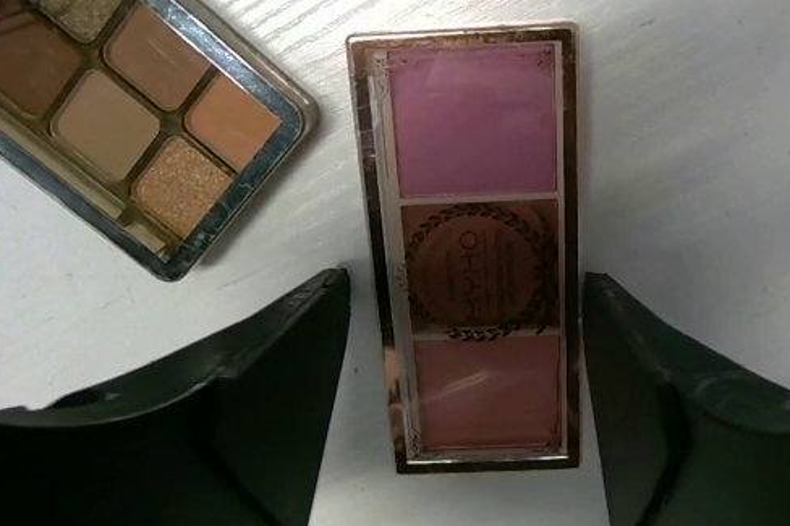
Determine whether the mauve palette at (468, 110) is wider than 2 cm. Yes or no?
Yes.
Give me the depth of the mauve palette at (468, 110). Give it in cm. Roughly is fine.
14
